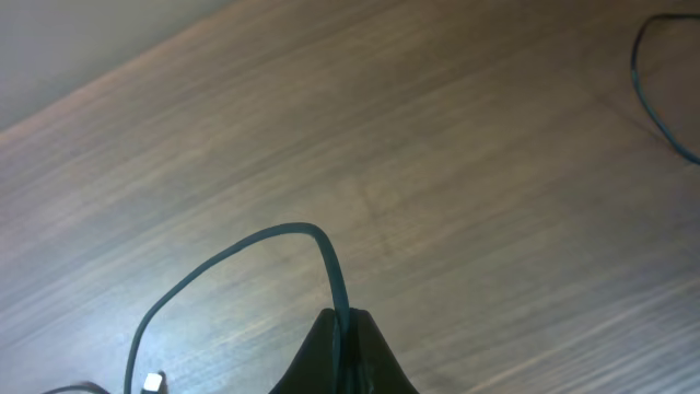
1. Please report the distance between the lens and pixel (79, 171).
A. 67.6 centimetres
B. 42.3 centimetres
B
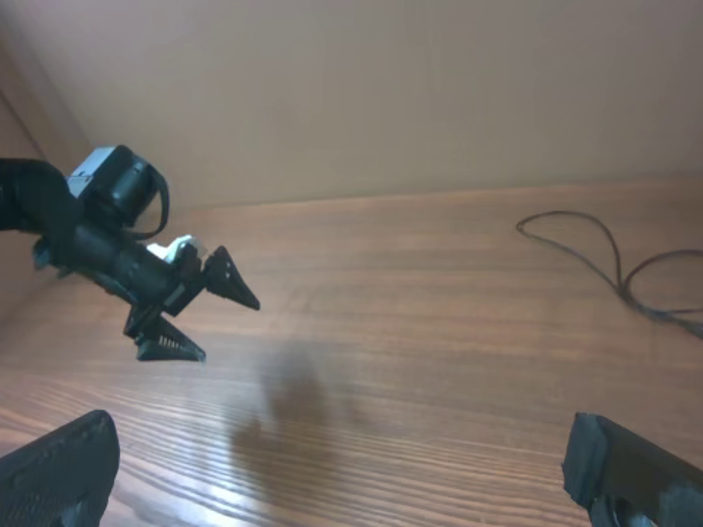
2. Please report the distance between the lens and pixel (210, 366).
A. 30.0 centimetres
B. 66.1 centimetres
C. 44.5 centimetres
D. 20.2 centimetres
B
